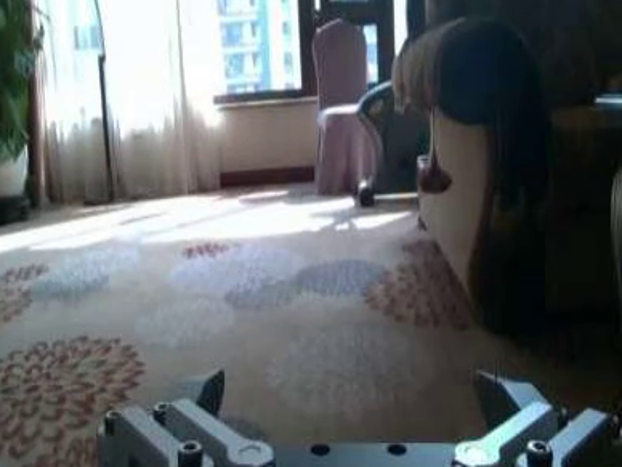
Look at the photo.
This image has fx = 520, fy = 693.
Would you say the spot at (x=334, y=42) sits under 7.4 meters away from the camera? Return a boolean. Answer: True
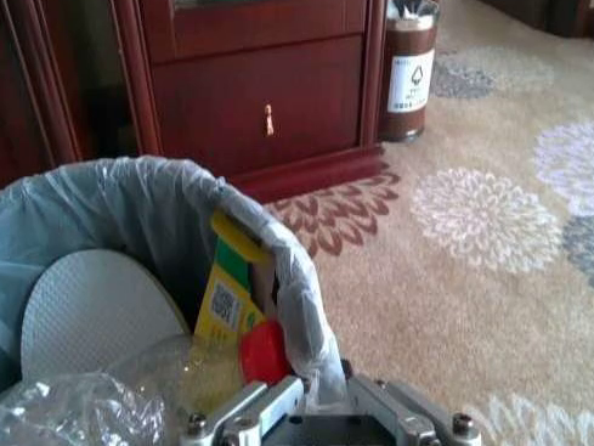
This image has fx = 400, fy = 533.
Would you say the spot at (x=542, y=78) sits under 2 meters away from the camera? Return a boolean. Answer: True
